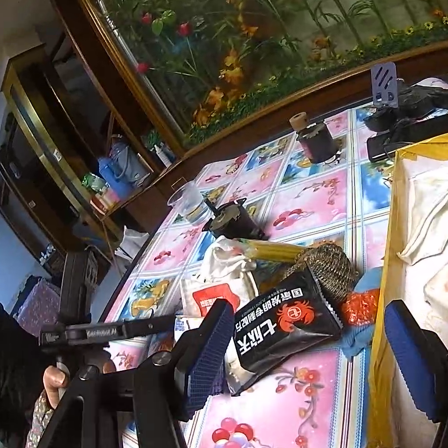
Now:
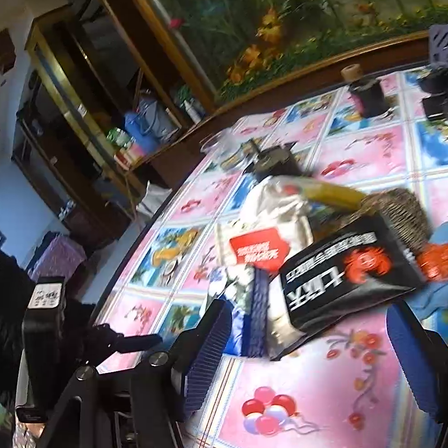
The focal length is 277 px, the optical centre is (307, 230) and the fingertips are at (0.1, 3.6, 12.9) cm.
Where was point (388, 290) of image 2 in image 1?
[313, 336]
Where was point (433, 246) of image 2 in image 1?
[355, 294]
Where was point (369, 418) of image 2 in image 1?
[311, 440]
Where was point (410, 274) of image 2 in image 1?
[330, 322]
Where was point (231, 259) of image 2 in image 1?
[195, 309]
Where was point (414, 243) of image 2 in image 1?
[338, 292]
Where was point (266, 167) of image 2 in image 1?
[221, 225]
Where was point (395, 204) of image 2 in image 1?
[320, 260]
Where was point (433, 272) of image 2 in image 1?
[353, 318]
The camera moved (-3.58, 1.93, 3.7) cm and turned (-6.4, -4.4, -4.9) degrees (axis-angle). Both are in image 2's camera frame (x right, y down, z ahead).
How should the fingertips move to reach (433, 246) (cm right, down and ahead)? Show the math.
Same point in image 1: (355, 294)
Lens distortion: too large to triangulate
Depth by eye ≈ 17.6 cm
Right of the camera ≈ 8.6 cm
Down from the camera ≈ 1.1 cm
Offset = (right, down, depth) − fingertips = (8.6, 1.1, 17.6) − (0.1, 3.6, 12.9) = (8.5, -2.5, 4.7) cm
Would the fingertips close on that exact spot? no
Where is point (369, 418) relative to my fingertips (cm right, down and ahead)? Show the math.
Same point in image 1: (311, 440)
Lens distortion: too large to triangulate
Depth by eye ≈ 14.2 cm
Right of the camera ≈ 3.9 cm
Down from the camera ≈ 11.8 cm
Offset = (right, down, depth) − fingertips = (3.9, 11.8, 14.2) − (0.1, 3.6, 12.9) = (3.8, 8.2, 1.3) cm
Would the fingertips close on that exact spot? no
